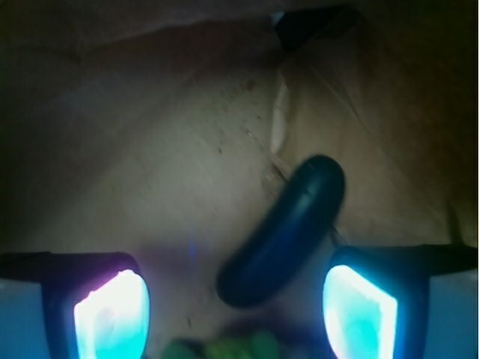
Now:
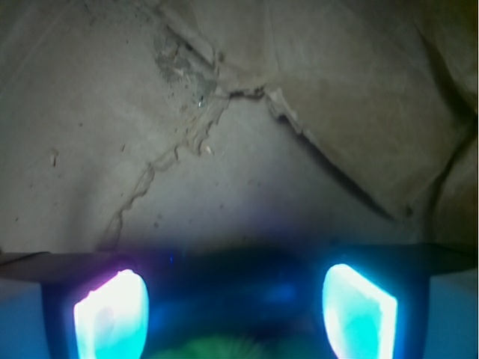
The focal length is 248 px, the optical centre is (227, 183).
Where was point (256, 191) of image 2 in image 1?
[310, 290]
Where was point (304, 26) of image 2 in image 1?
[366, 178]
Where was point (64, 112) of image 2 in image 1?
[188, 205]
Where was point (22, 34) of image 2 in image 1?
[168, 138]
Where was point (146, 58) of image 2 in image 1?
[254, 179]
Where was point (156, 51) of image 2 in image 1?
[261, 175]
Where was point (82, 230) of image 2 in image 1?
[180, 294]
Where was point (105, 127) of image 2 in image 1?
[215, 223]
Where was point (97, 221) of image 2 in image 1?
[193, 290]
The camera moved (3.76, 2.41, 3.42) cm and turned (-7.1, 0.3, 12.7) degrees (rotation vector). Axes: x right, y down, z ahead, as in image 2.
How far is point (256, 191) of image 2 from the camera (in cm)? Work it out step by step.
Match in image 1: (310, 290)
Lens distortion: small
Corrected for the turn = (310, 290) rotated by (7.1, -0.3, -12.7) degrees = (323, 236)
Parallax in x = 323 - 256 = 67 px
Pixels from centre = 323 - 227 = 96 px
Depth = (focal length * move right - pixels from centre * move ahead) / parallax = (248 * 3.76 - 96 * 3.42) / 67 = (932.48 - 328.32) / 67 = 604.16 / 67 = 9.0 cm
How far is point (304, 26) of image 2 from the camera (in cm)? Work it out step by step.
Match in image 1: (366, 178)
Lens distortion: too large to triangulate
Estimated depth: about 8.6 cm
